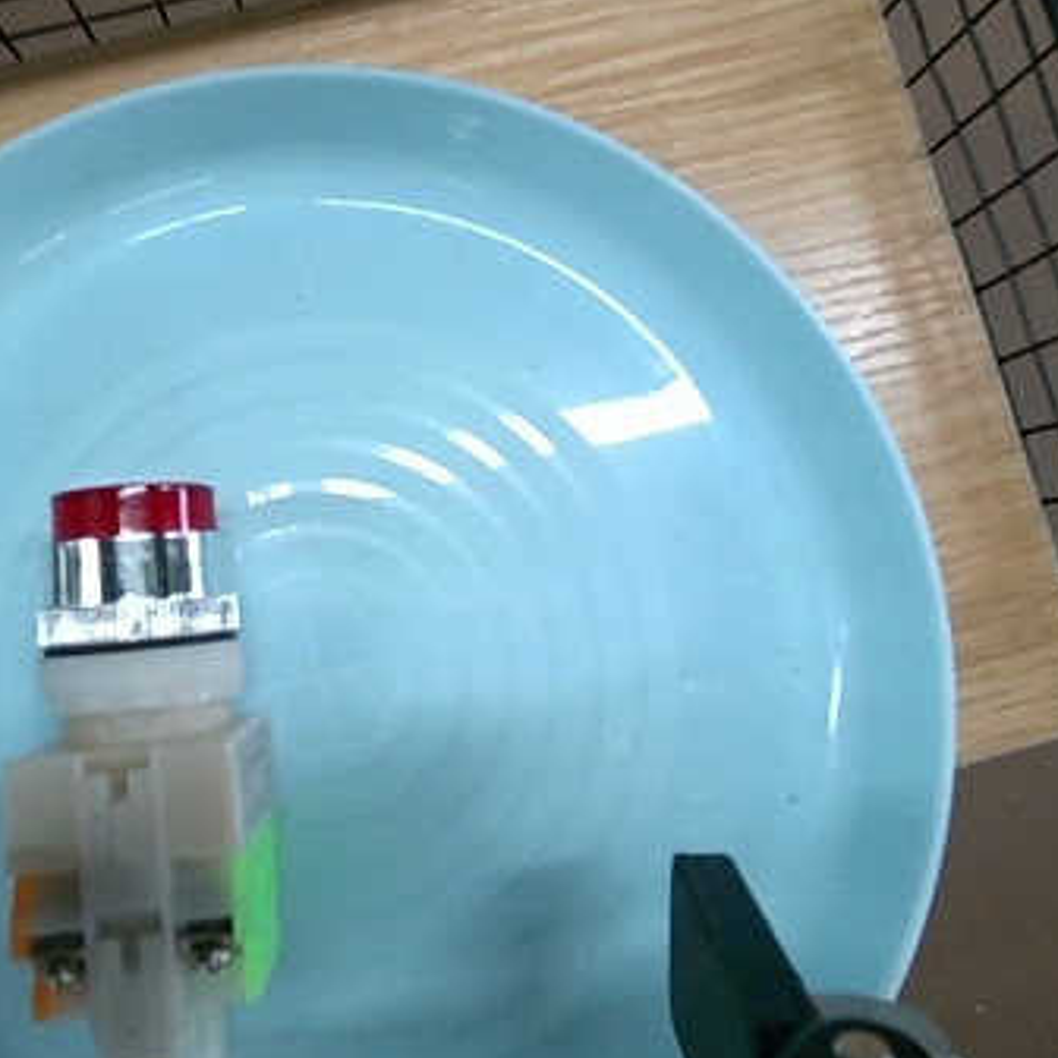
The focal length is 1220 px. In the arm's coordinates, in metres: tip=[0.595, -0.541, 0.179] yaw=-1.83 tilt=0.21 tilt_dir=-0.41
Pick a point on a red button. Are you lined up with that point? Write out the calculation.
Red button: at (146, 766)
Where the gripper would land: (336, 846)
Error right in the picture ≈ -0.023 m
Error up in the picture ≈ 0.019 m
Picture right, in the arm's axes = (cos(yaw), sin(yaw)) = (cos(-1.83), sin(-1.83)) = (-0.256, -0.967)
Picture up, in the arm's axes = (-sin(yaw), cos(yaw)) = (0.967, -0.256)
Move = error right × picture right + error up × picture up = -0.023 × (-0.256, -0.967) + 0.019 × (0.967, -0.256) = (0.024, 0.017) m
New position = tip + move = (0.595, -0.541) + (0.024, 0.017) = (0.619, -0.524) m
Distance to move = √(0.024² + 0.017²) = 0.029 m
Lined up (within 0.02 m)? 0.029 ≥ 0.02, so no
